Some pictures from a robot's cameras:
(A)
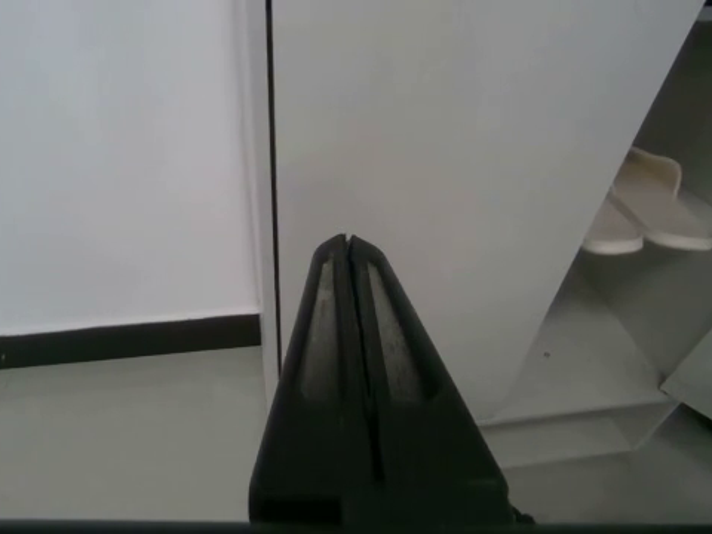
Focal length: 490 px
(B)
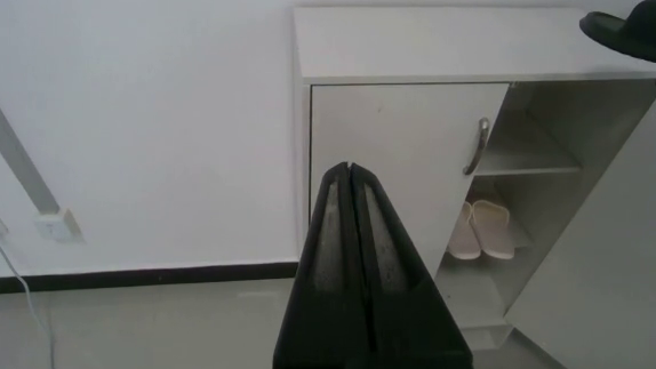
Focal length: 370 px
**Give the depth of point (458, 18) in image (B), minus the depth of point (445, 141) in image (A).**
13.7 inches.

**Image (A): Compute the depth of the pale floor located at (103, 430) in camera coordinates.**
29.1 inches.

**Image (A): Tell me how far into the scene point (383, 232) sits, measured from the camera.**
14.7 inches.

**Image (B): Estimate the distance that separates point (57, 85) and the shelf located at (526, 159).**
38.7 inches.

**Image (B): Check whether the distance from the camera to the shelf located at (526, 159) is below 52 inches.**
Yes.

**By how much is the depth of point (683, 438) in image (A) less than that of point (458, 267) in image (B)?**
11.3 inches.

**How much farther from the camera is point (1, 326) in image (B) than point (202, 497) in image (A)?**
15.9 inches.

